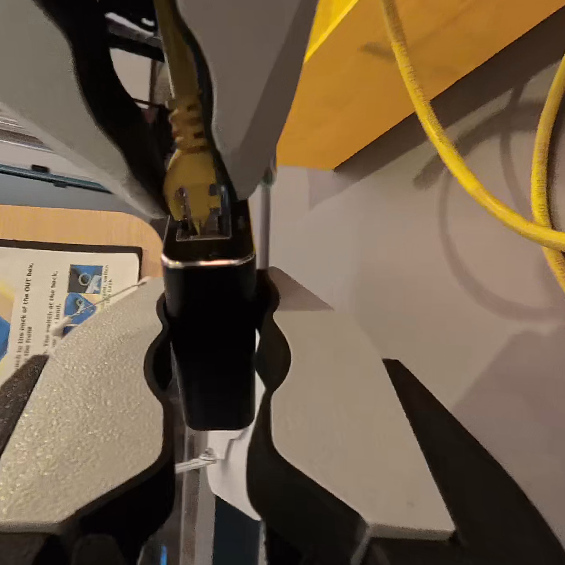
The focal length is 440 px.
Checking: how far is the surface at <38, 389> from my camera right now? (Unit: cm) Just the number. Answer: 8
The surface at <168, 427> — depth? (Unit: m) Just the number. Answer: 0.07
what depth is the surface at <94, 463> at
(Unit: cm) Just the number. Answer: 7
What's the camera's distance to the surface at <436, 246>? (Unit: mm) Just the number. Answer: 293
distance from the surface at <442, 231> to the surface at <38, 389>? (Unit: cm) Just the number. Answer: 26
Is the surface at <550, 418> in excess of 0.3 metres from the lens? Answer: no
